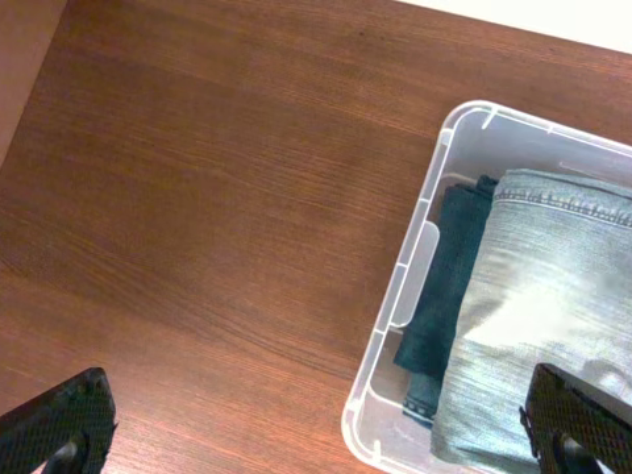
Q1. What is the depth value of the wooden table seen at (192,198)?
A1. 479 mm

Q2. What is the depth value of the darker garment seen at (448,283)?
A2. 376 mm

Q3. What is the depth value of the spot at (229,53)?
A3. 500 mm

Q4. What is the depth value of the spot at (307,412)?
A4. 434 mm

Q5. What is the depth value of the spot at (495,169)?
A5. 395 mm

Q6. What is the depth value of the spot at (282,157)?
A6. 475 mm

